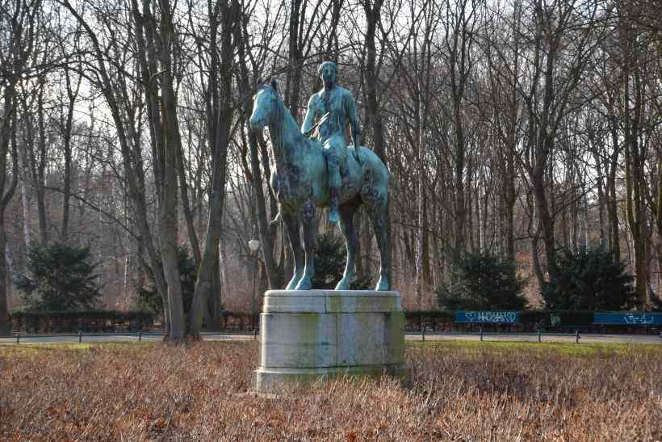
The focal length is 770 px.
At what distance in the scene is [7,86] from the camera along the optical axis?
65.9ft

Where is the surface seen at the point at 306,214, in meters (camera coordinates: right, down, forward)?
(-0.36, -0.09, 11.23)

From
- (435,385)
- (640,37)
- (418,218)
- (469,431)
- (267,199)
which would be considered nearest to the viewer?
(469,431)

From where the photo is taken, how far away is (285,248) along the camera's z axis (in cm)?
2511

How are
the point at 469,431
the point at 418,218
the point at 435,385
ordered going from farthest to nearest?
the point at 418,218, the point at 435,385, the point at 469,431

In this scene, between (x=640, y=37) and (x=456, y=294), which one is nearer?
(x=640, y=37)

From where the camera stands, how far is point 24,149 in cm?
4072

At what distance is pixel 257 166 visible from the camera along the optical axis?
25.2m

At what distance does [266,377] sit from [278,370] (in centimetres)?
22

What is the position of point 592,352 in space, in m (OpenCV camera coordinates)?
(6.09, 3.06, 17.97)

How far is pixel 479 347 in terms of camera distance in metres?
20.4

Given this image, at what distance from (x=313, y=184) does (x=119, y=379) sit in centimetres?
396

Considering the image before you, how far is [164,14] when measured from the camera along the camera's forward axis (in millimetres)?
20875

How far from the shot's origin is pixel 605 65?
2625cm

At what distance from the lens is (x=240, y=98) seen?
73.0 feet

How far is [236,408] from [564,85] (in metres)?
28.4

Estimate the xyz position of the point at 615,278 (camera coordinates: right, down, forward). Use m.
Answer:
(10.86, 2.19, 29.52)

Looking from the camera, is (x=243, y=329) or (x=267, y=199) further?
(x=267, y=199)

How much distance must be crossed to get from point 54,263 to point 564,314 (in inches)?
873

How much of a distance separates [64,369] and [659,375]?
9.48m

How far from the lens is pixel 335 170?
11.4m

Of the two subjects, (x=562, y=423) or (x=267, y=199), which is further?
(x=267, y=199)

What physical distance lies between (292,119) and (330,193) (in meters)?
1.22
